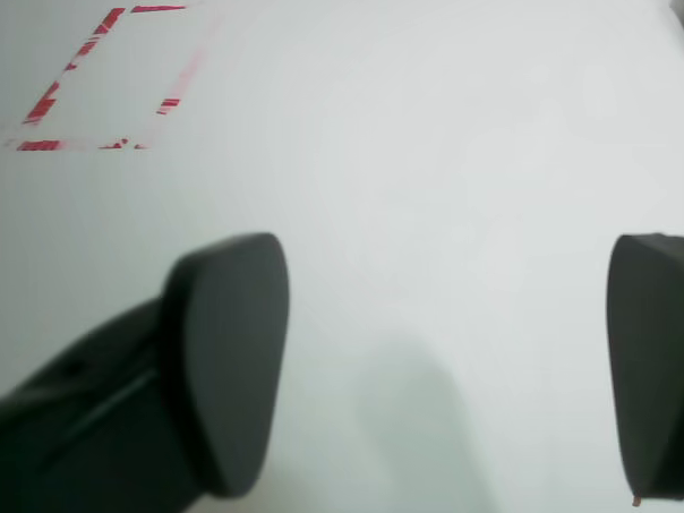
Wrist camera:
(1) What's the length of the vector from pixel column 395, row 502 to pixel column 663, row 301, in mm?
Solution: 123 millimeters
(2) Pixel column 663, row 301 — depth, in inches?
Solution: 3.2 inches
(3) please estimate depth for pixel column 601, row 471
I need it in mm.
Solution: 167 millimeters
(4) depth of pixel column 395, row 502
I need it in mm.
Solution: 179 millimeters
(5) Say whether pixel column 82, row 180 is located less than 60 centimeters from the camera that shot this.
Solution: yes
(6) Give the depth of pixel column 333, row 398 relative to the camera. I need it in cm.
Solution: 21.0 centimeters
